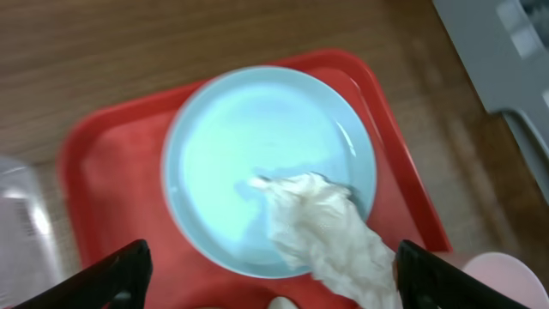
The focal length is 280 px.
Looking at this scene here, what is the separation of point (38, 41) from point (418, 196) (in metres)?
0.387

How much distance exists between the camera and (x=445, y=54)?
1.060 ft

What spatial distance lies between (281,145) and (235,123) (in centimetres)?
4.8

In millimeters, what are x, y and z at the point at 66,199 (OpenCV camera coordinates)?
(-168, 35, 222)

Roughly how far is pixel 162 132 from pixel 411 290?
0.231 m

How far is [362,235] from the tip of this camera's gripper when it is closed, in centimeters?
13.5

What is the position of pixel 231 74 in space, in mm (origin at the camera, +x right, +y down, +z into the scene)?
(-39, -73, 251)

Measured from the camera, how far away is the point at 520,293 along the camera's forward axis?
185mm

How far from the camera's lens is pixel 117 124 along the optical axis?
0.807 feet

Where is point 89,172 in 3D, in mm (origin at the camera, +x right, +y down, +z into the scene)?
(-159, 14, 237)

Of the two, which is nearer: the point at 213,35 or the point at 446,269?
the point at 446,269

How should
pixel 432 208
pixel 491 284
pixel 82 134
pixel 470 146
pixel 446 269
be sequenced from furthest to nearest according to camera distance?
pixel 470 146
pixel 432 208
pixel 82 134
pixel 491 284
pixel 446 269

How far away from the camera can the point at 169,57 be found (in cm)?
27.1

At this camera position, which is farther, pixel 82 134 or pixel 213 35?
pixel 213 35

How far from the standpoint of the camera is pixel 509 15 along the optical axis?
26.7 centimetres

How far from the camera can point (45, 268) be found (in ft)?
0.705

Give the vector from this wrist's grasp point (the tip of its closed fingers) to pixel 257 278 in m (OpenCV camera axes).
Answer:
(-0.014, 0.073, 0.145)

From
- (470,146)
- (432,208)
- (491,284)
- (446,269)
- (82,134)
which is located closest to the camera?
(446,269)

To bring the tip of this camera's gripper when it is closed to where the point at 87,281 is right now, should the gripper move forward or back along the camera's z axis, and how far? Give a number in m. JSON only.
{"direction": "back", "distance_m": 0.030}

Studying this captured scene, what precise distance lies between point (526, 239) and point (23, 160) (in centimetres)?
48.7

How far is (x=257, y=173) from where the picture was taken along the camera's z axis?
25.7 cm

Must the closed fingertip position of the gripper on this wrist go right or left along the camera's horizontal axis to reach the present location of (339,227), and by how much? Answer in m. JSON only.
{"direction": "right", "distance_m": 0.050}

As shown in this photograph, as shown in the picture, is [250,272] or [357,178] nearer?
[250,272]

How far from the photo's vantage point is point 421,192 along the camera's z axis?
10.48 inches

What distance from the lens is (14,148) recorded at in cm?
23.3

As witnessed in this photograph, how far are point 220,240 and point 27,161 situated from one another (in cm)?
17.5

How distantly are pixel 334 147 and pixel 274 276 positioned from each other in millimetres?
130
